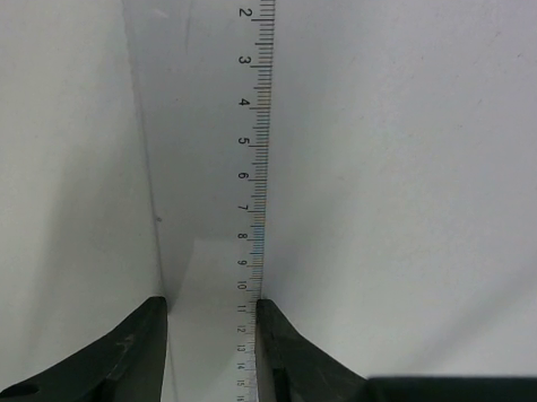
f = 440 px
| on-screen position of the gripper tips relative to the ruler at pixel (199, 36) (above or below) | below |
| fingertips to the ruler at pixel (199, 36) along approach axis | 0.7 inches |
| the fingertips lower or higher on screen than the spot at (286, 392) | higher |
